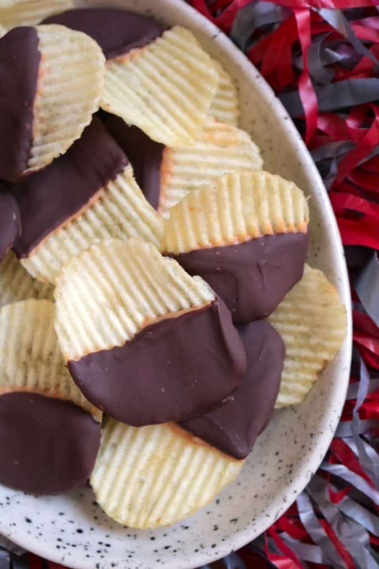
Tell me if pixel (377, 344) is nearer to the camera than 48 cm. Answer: Yes.
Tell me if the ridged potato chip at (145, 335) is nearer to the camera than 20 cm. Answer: No.
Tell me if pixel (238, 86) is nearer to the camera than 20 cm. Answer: No.
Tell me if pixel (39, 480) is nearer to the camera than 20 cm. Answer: No.
